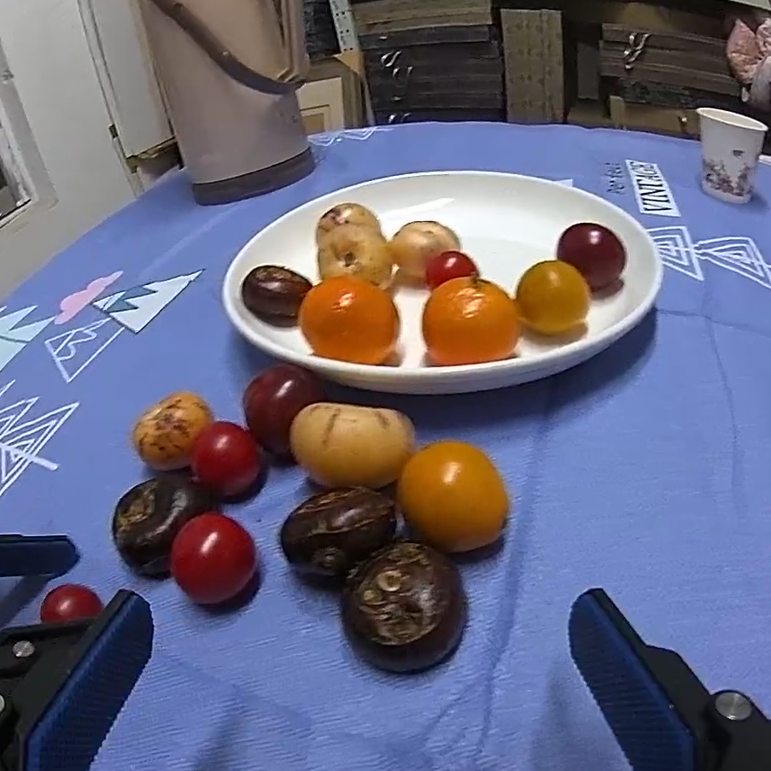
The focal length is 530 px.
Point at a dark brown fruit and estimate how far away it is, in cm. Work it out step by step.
Position in the image: (402, 607)
Edges: (341, 607), (464, 607)
Size in the image = 464 - 341 = 123 px
True size ≈ 3.8 cm
Depth = focal length * true size / size in the image = 530 * 3.8 / 123 = 16.4 cm
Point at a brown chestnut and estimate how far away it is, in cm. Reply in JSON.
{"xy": [151, 511], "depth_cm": 19.9}
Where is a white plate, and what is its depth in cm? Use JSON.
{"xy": [506, 218], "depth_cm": 34.9}
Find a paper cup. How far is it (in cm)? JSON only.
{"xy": [730, 141], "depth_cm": 32.2}
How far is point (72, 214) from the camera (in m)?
1.284
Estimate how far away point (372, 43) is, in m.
1.156
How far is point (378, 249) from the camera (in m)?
0.275
